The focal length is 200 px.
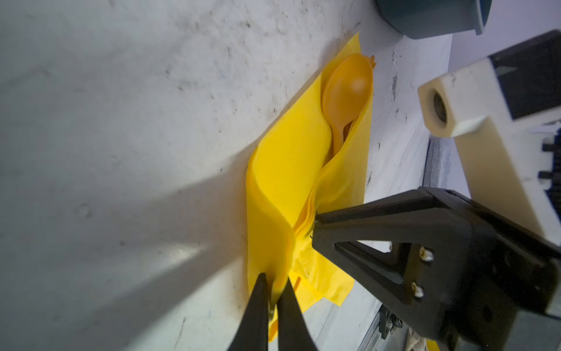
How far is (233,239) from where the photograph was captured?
0.344ft

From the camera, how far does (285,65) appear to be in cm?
11.0

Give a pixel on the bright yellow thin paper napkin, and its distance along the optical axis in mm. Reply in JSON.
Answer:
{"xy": [285, 170], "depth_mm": 120}

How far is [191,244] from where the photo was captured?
3.54 inches

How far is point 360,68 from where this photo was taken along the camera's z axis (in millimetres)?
135

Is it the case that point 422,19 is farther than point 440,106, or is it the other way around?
point 422,19

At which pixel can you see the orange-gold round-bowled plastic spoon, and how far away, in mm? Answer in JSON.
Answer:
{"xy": [345, 91], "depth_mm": 136}

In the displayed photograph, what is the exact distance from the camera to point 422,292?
10.9 cm

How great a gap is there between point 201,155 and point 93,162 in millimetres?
35

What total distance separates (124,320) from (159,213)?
0.04 meters

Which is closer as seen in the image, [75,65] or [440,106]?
[75,65]

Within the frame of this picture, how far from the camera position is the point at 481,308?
95 millimetres

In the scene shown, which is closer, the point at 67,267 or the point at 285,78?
the point at 67,267

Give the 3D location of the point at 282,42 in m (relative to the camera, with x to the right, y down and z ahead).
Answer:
(0.004, -0.066, 0.106)

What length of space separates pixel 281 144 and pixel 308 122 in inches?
1.10

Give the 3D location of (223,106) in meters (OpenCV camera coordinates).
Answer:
(-0.023, -0.028, 0.089)

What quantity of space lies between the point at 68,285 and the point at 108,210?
0.080 ft

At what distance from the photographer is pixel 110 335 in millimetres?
74

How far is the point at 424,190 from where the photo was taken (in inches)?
5.57
